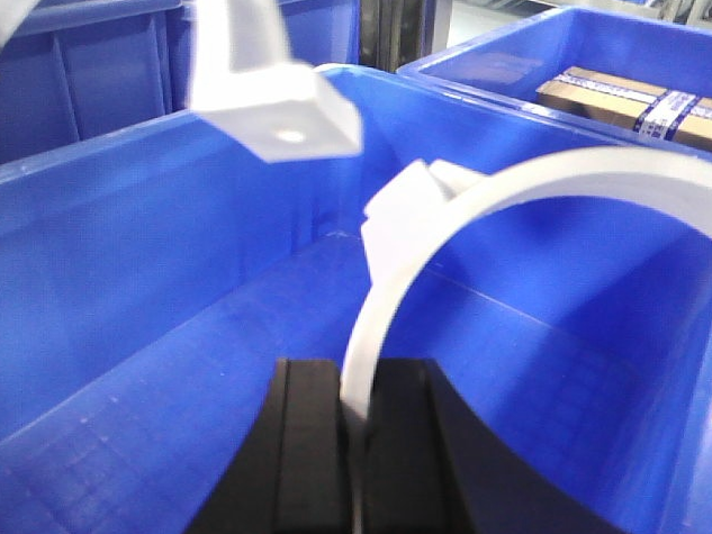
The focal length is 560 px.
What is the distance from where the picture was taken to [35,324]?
0.31 metres

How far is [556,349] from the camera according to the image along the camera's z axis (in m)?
0.43

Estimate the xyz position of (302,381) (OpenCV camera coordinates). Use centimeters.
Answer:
(-1.0, 2.1, 10.4)

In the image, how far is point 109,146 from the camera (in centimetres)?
30.5

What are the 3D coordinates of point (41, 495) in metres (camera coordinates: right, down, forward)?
(-0.171, 0.124, 0.309)

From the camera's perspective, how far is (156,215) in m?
0.35

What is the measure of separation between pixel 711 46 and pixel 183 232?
2.188 ft

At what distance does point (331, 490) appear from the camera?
7.8 cm

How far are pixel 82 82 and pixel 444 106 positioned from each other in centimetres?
33.0

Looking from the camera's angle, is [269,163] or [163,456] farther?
[269,163]

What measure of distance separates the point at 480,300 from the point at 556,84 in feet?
1.27

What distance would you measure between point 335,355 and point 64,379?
17.4 centimetres

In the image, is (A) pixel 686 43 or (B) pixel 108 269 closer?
(B) pixel 108 269

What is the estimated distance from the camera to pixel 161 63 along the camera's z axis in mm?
569

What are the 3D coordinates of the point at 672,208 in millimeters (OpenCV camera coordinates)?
(67, -13, 120)

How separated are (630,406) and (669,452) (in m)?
0.21

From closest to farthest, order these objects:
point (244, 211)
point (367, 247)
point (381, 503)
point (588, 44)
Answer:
1. point (381, 503)
2. point (367, 247)
3. point (244, 211)
4. point (588, 44)

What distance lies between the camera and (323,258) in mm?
497

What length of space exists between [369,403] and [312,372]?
13 mm

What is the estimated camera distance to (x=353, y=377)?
103mm

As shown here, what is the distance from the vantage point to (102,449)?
0.33 metres

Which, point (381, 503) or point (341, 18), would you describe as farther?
point (341, 18)

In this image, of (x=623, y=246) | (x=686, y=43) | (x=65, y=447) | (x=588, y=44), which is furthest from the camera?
(x=588, y=44)
